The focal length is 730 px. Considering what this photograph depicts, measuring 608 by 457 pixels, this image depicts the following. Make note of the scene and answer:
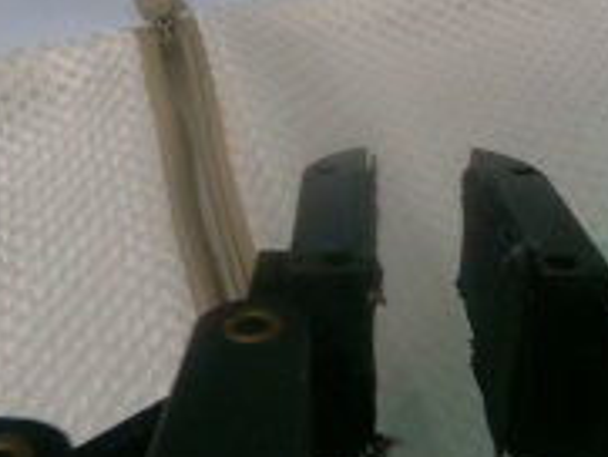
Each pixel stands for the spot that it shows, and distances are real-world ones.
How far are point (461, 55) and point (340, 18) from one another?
32 mm

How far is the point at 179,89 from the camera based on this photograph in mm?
170

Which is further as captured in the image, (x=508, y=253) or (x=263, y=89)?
(x=263, y=89)

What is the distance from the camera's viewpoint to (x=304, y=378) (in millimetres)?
65

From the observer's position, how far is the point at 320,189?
0.298 feet

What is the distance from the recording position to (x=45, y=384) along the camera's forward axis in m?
0.15

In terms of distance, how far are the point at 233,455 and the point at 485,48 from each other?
0.15 meters

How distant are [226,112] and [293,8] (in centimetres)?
3.9

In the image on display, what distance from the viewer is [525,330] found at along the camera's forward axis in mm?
72

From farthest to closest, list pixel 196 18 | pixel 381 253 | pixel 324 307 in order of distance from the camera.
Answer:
pixel 196 18, pixel 381 253, pixel 324 307

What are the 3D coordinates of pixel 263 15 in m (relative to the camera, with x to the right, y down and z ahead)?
(-0.010, -0.055, 0.185)

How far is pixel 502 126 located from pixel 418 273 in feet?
0.14

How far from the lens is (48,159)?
0.17 m

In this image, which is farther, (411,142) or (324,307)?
(411,142)

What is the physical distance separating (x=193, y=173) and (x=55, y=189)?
0.03 meters

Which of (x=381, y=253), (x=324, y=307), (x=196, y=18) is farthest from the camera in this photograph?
(x=196, y=18)

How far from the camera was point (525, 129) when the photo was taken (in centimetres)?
16.7

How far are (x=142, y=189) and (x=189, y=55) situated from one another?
0.04 meters

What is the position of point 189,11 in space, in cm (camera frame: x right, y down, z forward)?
(-2.9, -5.7, 18.9)

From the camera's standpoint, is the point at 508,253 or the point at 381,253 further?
the point at 381,253

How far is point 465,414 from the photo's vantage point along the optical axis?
14.2 cm

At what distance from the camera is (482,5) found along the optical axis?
0.18 meters

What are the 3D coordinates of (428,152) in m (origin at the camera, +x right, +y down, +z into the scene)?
(0.029, -0.018, 0.167)
